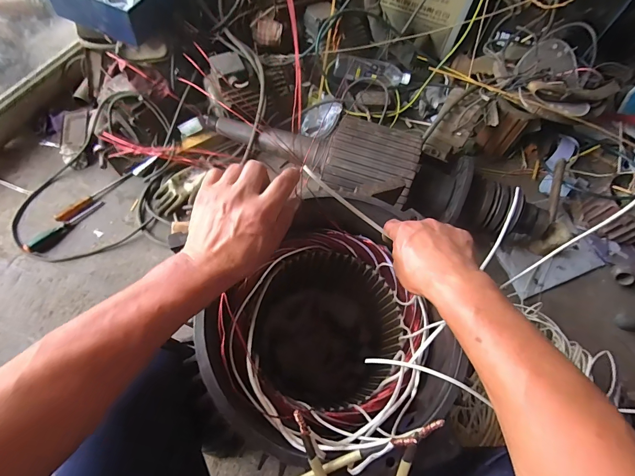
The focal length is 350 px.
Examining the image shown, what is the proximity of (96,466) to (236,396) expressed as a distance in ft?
0.49

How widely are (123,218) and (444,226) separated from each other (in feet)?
2.94

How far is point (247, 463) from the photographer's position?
29.42 inches

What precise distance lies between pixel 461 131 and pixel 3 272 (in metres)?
1.27

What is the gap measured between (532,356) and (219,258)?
275 mm

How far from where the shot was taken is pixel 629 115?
109.6 cm

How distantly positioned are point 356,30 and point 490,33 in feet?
1.39

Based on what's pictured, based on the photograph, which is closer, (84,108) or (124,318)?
(124,318)

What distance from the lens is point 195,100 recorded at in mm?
967

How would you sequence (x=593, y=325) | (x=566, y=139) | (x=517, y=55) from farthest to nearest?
(x=566, y=139) → (x=517, y=55) → (x=593, y=325)

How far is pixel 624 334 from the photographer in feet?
2.90

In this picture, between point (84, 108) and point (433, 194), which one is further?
point (84, 108)

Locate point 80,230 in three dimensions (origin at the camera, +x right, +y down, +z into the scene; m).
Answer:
(-0.644, -0.021, 0.944)

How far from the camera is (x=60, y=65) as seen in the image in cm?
106.5

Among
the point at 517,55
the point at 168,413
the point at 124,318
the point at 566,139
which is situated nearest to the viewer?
the point at 124,318

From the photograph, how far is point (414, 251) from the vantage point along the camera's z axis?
0.36 meters

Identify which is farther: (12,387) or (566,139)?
(566,139)

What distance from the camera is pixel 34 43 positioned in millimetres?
1058

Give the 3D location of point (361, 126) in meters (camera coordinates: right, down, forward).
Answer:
(0.107, -0.272, 0.849)

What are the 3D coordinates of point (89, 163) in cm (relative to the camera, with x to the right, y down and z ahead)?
(-67.0, -21.9, 102.0)

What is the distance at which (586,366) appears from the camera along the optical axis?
2.167ft

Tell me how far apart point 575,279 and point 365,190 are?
780 mm

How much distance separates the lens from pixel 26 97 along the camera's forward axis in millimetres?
1025
